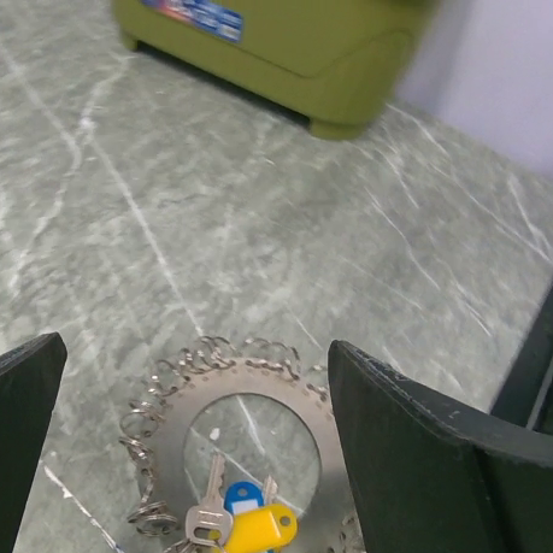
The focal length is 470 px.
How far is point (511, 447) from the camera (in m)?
0.068
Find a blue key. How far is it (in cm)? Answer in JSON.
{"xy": [245, 494], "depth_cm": 27.4}
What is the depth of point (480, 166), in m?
0.544
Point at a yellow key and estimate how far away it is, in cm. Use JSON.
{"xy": [264, 529], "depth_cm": 25.4}
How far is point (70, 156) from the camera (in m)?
0.431
